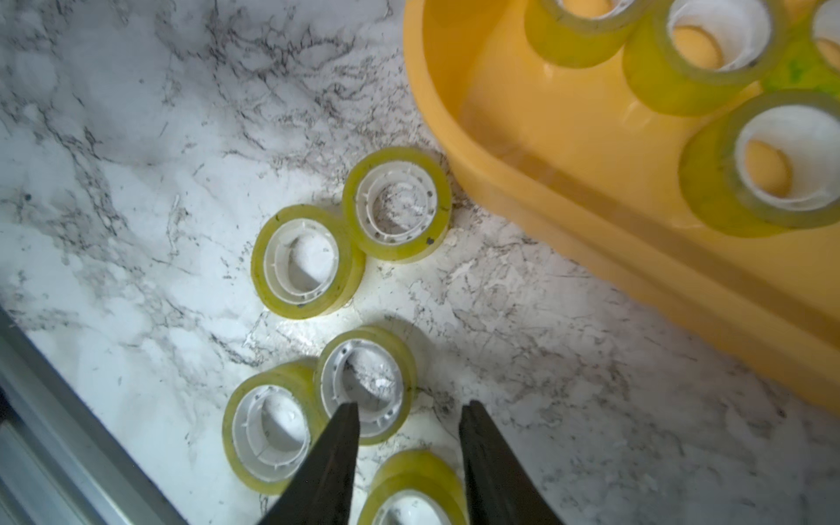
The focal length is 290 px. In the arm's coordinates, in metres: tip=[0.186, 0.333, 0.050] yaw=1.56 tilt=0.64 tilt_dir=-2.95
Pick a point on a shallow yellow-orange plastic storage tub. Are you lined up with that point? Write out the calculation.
Shallow yellow-orange plastic storage tub: pixel (561, 154)
Going straight down, the gripper lands at: (425, 392)
Gap right in the image: about 0.063 m
Gap up in the image: about 0.101 m
Image right, in the arm's axes = (cos(yaw), sin(yaw)) = (cos(1.56), sin(1.56)) = (0.011, 1.000)
Image up, in the arm's axes = (-sin(yaw), cos(yaw)) = (-1.000, 0.011)
Move = gap right * image right + gap up * image up = 0.063 * (0.011, 1.000) + 0.101 * (-1.000, 0.011) = (-0.100, 0.064) m
Target = tip + move = (0.186, 0.333) + (-0.100, 0.064) = (0.086, 0.397) m
Distance to move = sqrt((-0.100)^2 + 0.064^2) = 0.119 m
Lined up (within 0.02 m)? 0.119 >= 0.02, so no
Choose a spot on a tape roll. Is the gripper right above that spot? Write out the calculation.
Tape roll: pixel (398, 179)
Going straight down, the gripper lands at: (425, 392)
Gap right in the image: about -0.012 m
Gap up in the image: about 0.091 m
Image right, in the arm's axes = (cos(yaw), sin(yaw)) = (cos(1.56), sin(1.56)) = (0.011, 1.000)
Image up, in the arm's axes = (-sin(yaw), cos(yaw)) = (-1.000, 0.011)
Move = gap right * image right + gap up * image up = -0.012 * (0.011, 1.000) + 0.091 * (-1.000, 0.011) = (-0.091, -0.011) m
Target = tip + move = (0.186, 0.333) + (-0.091, -0.011) = (0.095, 0.322) m
Distance to move = sqrt((-0.091)^2 + (-0.011)^2) = 0.092 m
Lined up (within 0.02 m)? 0.092 >= 0.02, so no
